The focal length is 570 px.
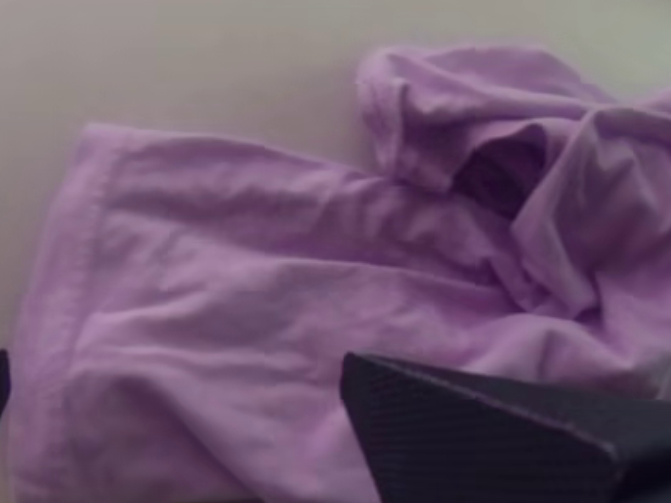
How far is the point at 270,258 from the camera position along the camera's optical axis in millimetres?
222

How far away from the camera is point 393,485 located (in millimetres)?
94

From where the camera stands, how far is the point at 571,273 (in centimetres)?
23.2

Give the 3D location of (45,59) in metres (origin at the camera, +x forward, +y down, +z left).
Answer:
(0.245, -0.097, 0.141)

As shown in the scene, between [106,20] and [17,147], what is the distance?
0.085 meters

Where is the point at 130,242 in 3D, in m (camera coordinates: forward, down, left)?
(0.209, -0.003, 0.079)

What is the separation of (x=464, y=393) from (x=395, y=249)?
166 mm

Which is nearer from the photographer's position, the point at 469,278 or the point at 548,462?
the point at 548,462

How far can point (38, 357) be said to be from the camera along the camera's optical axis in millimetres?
179

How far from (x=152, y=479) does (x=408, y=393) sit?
0.426 ft

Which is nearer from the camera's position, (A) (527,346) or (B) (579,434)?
(B) (579,434)

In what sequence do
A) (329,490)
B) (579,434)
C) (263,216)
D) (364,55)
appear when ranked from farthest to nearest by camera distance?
(364,55), (263,216), (329,490), (579,434)

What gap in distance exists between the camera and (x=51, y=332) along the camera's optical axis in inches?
7.28

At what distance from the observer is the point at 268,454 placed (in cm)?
19.0

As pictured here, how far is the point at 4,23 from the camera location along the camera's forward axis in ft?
0.811

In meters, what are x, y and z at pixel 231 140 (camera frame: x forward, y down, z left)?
(0.236, -0.047, 0.044)

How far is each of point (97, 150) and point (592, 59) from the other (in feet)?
0.973

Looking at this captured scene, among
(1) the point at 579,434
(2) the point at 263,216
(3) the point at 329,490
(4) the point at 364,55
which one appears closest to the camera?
(1) the point at 579,434

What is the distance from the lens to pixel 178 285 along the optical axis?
20.4cm

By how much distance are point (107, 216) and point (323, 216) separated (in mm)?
88

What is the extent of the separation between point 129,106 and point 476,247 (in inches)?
6.72

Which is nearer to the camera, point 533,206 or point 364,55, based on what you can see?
point 533,206

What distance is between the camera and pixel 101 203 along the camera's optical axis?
21.2 cm
